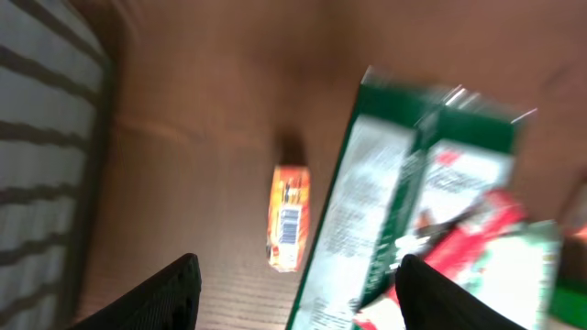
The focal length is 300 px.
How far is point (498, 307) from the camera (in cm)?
24.1
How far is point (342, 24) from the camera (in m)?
0.269
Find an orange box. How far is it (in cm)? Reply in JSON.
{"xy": [288, 227], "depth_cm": 21.1}
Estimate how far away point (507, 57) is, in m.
0.270
